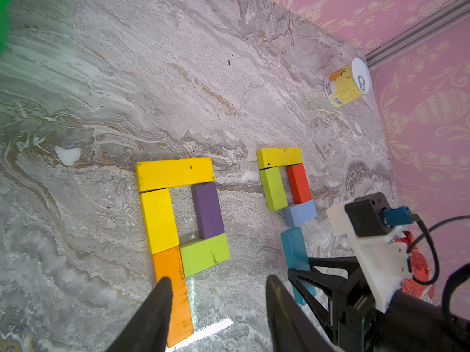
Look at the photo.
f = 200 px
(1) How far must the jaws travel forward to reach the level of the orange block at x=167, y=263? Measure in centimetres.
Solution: 8.4 cm
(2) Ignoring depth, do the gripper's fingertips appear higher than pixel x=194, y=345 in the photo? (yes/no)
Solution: Yes
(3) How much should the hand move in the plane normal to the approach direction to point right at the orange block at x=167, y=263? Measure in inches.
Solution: Left 2.1 in, down 3.4 in
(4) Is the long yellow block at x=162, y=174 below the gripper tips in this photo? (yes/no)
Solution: No
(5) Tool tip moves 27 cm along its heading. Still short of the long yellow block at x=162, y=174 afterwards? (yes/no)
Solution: No
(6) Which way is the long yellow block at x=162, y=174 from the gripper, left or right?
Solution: Left
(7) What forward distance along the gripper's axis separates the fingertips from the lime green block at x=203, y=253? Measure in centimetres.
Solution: 10.2 cm
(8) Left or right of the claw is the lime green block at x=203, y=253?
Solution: Left
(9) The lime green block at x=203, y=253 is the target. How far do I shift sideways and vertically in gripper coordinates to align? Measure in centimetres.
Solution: Left 1.9 cm, down 9.2 cm
